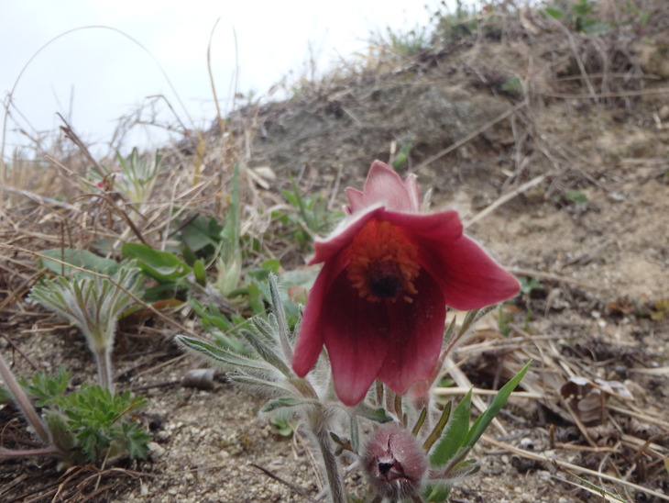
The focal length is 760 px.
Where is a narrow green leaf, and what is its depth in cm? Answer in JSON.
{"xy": [222, 355], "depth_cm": 12.6}
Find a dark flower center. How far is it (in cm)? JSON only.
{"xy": [383, 262], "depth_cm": 12.6}
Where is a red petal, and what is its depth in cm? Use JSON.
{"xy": [455, 260], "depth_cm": 12.5}
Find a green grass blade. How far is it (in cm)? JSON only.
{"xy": [493, 408], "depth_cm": 13.2}
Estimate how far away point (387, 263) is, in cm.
12.7
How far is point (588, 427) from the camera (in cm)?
19.3
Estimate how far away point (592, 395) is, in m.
0.194
